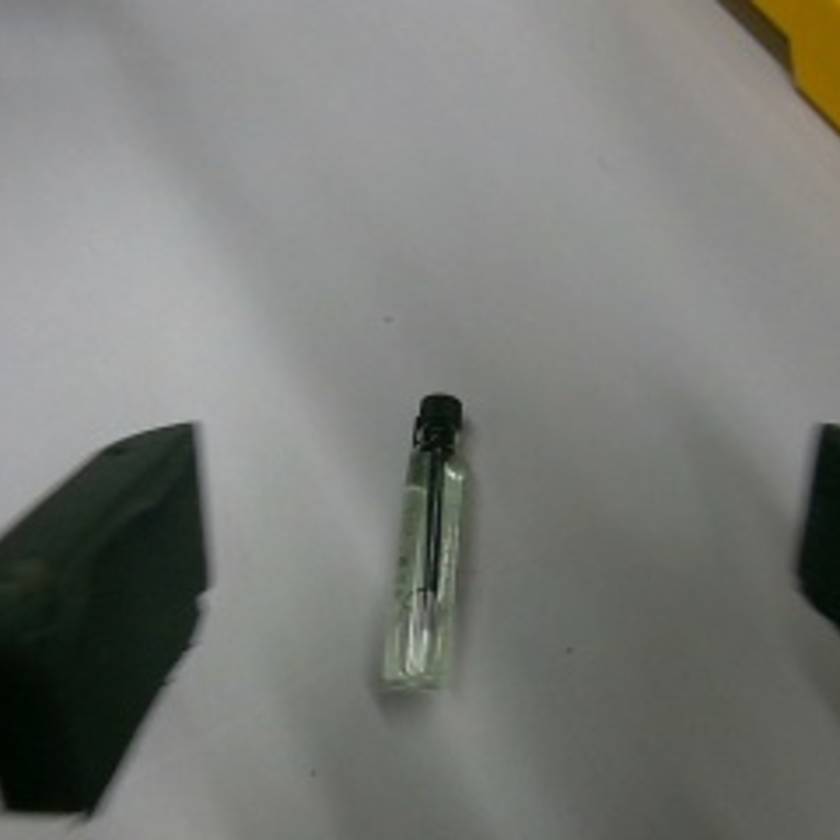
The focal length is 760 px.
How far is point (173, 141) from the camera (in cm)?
17.6
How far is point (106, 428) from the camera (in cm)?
14.4
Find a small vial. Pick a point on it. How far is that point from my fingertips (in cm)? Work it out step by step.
Where the fingertips would meet: pixel (500, 463), depth ≈ 11.2 cm
Small vial: pixel (421, 621), depth ≈ 13.1 cm
Ahead = object depth − fingertip depth = 13.1 − 11.2 = 1.9 cm
Right of the fingertips ≈ -1.2 cm
Down from the fingertips ≈ 2.8 cm
Straight-line distance = √(ahead² + right² + down²) = √(1.9² + (-1.2)² + 2.8²) = 3.6 cm
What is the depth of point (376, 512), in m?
0.14
